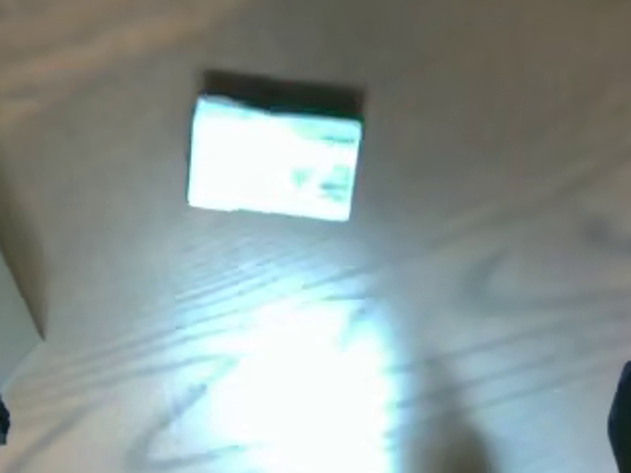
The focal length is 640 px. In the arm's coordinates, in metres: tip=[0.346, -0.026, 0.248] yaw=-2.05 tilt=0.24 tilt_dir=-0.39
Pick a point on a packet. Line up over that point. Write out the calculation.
Packet: pixel (273, 162)
Going straight down, the gripper lands at: (308, 157)
Error right in the image ≈ -0.019 m
Error up in the image ≈ -0.003 m
Image right, in the arm's axes = (cos(yaw), sin(yaw)) = (cos(-2.05), sin(-2.05)) = (-0.461, -0.887)
Image up, in the arm's axes = (-sin(yaw), cos(yaw)) = (0.887, -0.461)
Move = error right * image right + error up * image up = -0.019 * (-0.461, -0.887) + (-0.003) * (0.887, -0.461) = (0.006, 0.018) m
Target = tip + move = (0.346, -0.026) + (0.006, 0.018) = (0.352, -0.008) m
Distance to move = sqrt(0.006^2 + 0.018^2) = 0.019 m
Lined up before the move (within 0.02 m)? 0.019 < 0.02, so yes
